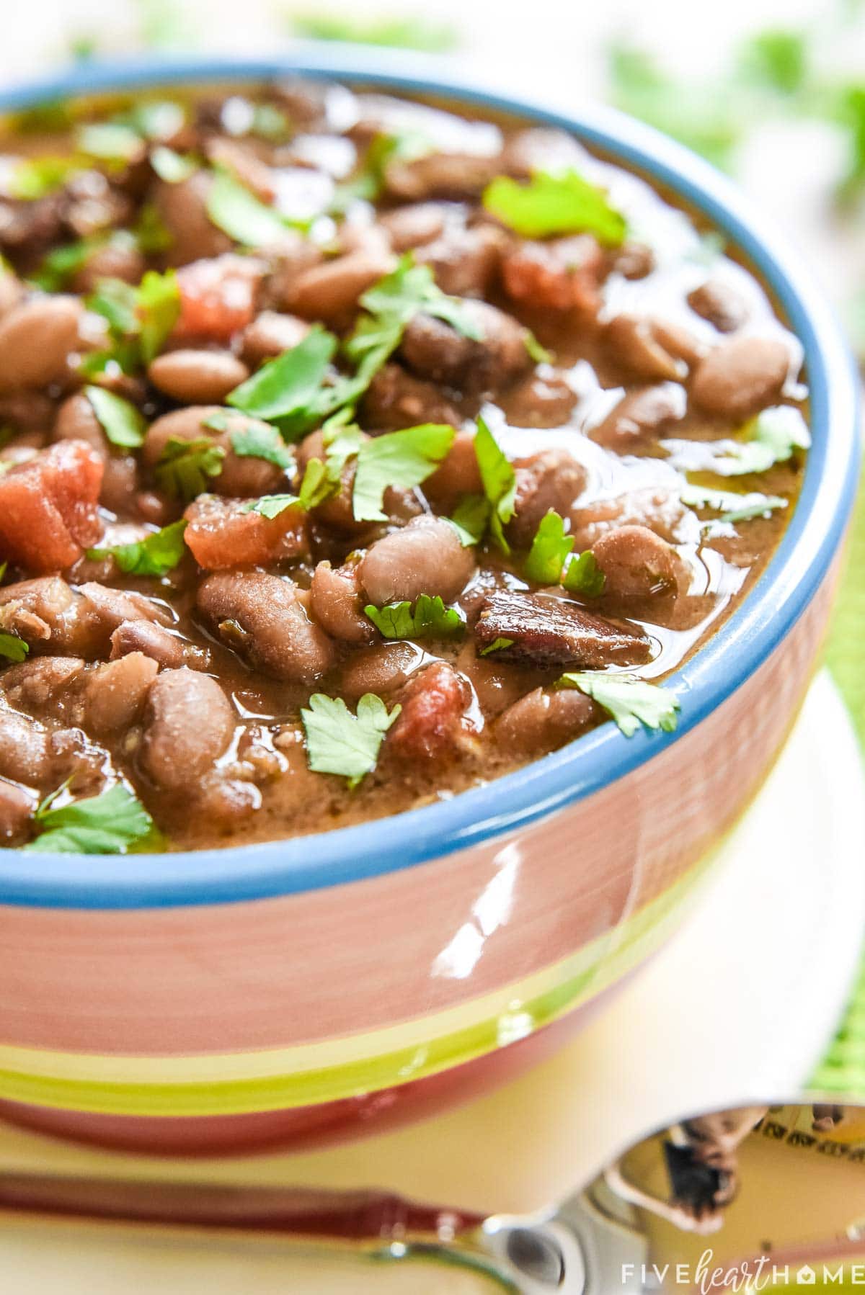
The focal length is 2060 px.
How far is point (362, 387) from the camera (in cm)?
28.7
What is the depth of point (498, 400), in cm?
29.4
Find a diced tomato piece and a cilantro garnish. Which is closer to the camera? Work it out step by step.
Diced tomato piece: pixel (241, 534), depth: about 26.4 cm
Cilantro garnish: pixel (555, 207), depth: about 32.1 cm
Depths: 26.4 < 32.1
Closer: diced tomato piece
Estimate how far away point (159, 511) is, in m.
0.278
